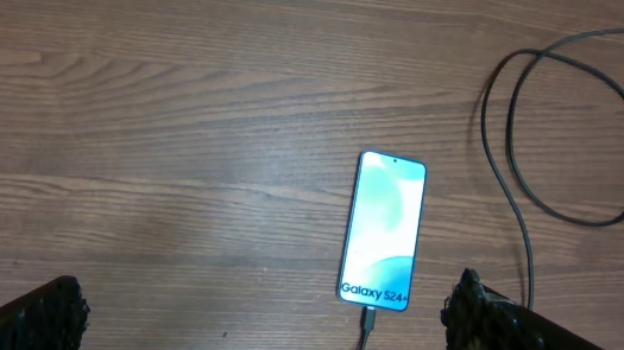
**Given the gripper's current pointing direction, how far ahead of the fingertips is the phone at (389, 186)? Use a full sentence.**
Along where the gripper points, the separation between its tips and the phone at (389, 186) is 286 millimeters.

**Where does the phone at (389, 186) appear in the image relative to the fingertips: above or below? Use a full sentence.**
The phone at (389, 186) appears above the fingertips in the image.

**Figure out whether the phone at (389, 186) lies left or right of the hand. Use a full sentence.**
Aligning the TCP with the phone at (389, 186) requires a shift to the right.

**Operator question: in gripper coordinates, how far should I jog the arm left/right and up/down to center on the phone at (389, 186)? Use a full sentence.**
The sideways and vertical offset from the gripper's axis to the phone at (389, 186) is 123 millimeters right and 131 millimeters down.

